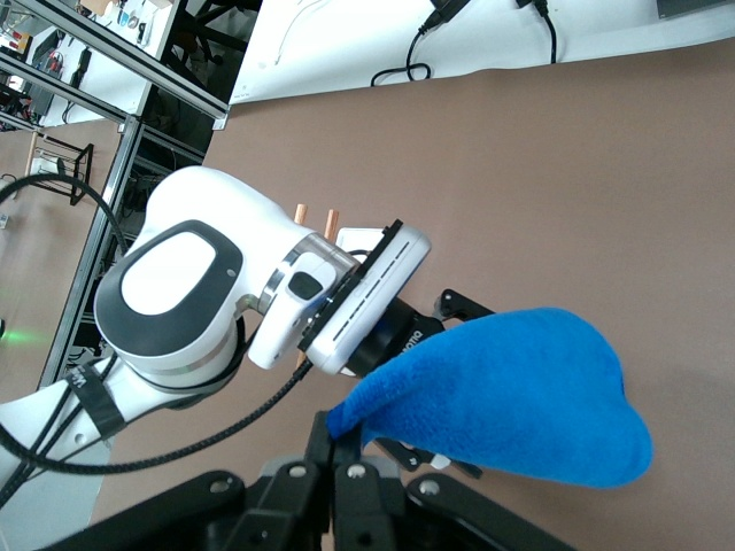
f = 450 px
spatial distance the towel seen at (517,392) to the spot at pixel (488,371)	16 mm
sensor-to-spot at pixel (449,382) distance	170 mm
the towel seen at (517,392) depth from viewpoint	184 mm
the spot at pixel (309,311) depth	321 mm
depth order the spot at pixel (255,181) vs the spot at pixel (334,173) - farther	the spot at pixel (255,181)
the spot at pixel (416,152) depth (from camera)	744 mm
